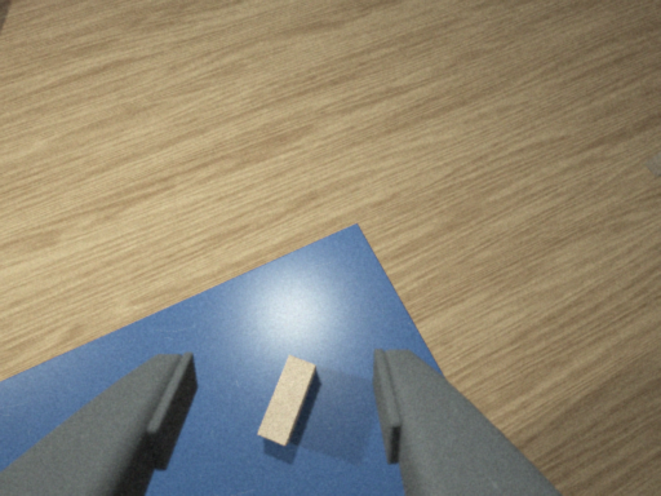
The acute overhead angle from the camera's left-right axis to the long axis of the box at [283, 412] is 69°.
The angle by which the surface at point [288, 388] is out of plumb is 90°.
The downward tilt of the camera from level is 68°.
